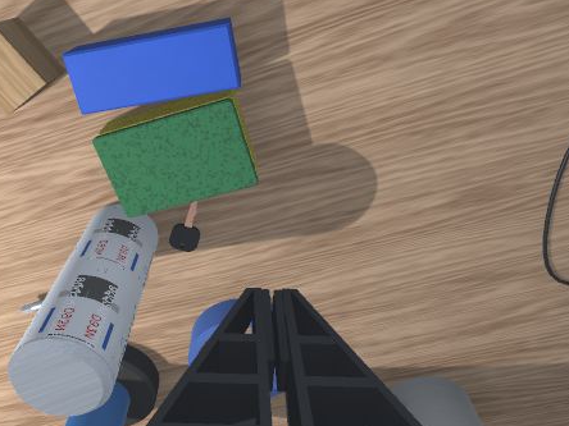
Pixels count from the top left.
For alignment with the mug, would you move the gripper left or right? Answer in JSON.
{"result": "right"}

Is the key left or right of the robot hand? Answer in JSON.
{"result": "left"}

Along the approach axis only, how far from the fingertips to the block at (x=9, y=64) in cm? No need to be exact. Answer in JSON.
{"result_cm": 17}

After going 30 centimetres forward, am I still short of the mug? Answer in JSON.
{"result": false}

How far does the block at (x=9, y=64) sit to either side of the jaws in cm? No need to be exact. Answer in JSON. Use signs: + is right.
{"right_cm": -14}

